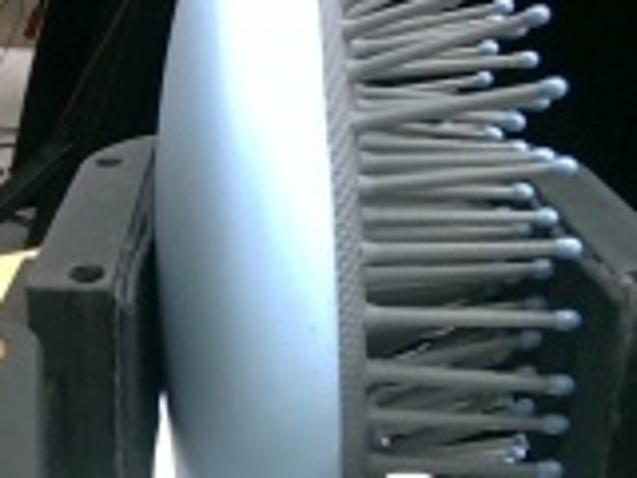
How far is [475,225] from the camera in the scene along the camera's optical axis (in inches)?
3.63

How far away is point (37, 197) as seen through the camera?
1.513 meters

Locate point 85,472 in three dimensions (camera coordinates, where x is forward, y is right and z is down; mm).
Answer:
(82, -22, 22)

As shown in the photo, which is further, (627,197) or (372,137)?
(627,197)

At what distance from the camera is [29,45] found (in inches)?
67.69

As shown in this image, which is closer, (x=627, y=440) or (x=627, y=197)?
(x=627, y=440)

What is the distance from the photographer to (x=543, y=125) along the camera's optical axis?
1240 mm

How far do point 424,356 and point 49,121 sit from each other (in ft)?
4.911

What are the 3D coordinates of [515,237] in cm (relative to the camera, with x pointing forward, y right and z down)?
(9.3, 2.0, 0.0)

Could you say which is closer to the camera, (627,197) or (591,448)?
(591,448)

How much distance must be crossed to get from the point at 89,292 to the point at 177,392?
0.015 metres

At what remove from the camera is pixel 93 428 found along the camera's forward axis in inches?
3.19

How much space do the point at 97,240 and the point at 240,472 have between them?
0.026 meters

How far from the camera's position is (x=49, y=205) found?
1520 mm

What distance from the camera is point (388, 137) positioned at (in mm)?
97

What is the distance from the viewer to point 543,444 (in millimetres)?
91

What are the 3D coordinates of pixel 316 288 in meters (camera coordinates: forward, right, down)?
(0.079, 0.000, 0.004)

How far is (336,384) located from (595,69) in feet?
3.889

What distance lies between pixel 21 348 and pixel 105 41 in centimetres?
142.1

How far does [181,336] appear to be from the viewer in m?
0.084

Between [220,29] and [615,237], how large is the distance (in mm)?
44
